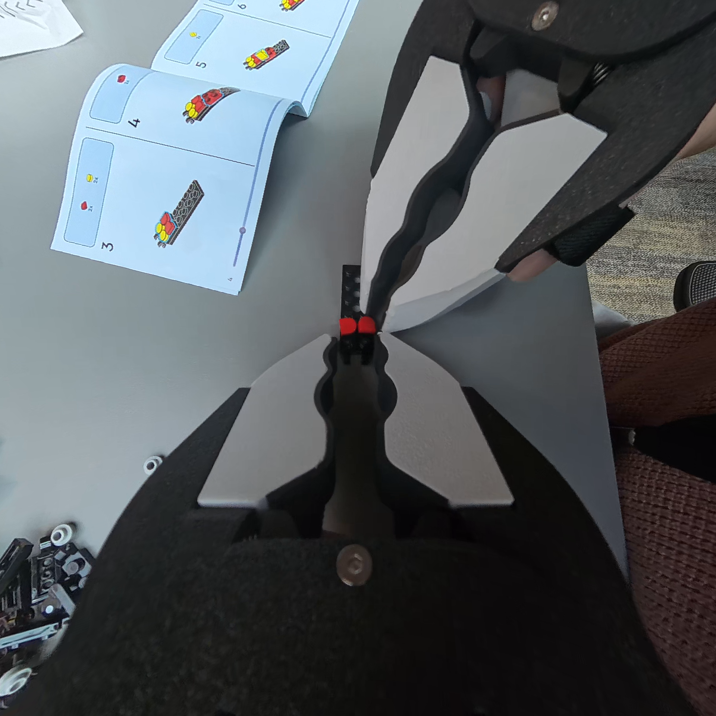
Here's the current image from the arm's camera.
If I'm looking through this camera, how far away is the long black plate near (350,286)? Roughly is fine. About 6 in
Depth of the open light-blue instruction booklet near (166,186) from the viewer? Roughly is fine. About 6 in
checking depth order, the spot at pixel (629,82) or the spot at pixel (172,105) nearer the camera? The spot at pixel (629,82)
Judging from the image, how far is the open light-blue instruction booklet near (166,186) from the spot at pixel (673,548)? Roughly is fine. About 11 in
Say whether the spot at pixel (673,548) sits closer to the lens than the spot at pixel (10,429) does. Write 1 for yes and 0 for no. 1
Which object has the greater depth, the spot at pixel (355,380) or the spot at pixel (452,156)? The spot at pixel (355,380)
